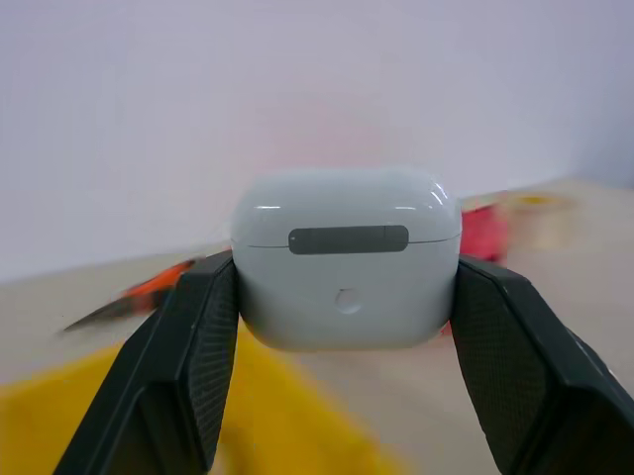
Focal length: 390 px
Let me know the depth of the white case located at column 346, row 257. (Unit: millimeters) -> 84
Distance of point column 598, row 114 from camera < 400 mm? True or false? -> false
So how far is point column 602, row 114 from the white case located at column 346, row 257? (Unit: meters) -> 0.993
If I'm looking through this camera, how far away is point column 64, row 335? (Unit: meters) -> 0.349
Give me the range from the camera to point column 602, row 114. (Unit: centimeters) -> 82.4
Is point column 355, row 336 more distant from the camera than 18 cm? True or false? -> false
